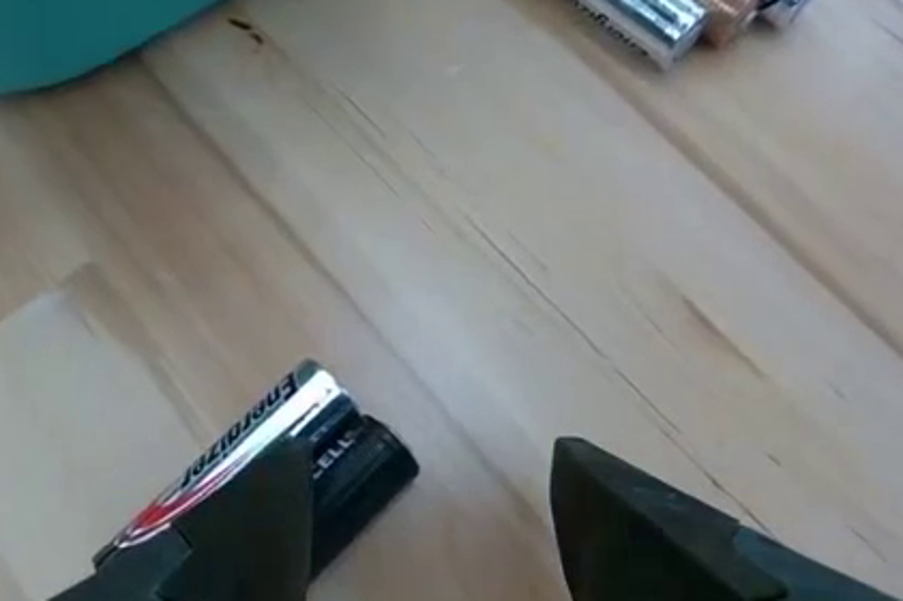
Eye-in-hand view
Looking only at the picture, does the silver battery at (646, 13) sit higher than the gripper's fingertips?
Yes.
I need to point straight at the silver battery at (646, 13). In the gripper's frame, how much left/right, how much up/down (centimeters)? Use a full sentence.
Move the gripper 5.1 cm to the right and 7.1 cm up.
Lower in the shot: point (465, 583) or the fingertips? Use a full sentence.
In the shot, point (465, 583) appears lower than the fingertips.
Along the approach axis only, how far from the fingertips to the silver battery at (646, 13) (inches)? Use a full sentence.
Along the gripper's pointing direction, the silver battery at (646, 13) lies ahead of the fingertips by 2.7 in.
